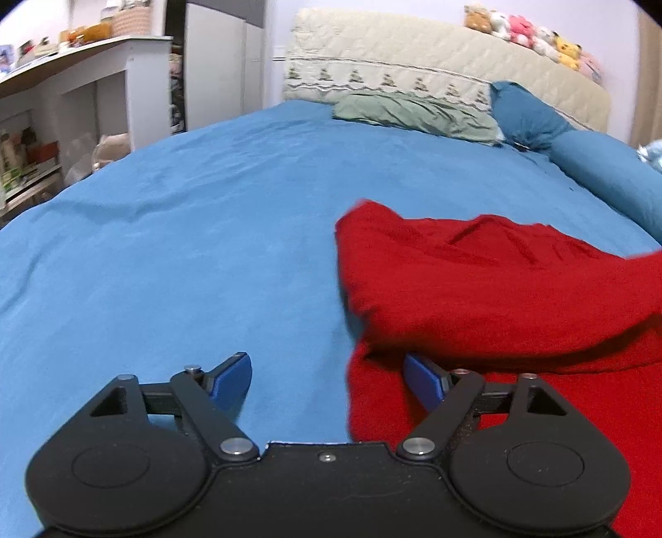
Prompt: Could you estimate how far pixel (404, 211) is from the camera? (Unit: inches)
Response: 13.1 inches

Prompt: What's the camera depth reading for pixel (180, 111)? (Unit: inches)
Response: 30.9 inches

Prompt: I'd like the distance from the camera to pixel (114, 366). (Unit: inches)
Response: 5.2 inches

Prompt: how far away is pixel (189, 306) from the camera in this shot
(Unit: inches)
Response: 7.1 inches

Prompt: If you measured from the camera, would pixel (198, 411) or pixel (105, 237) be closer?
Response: pixel (198, 411)

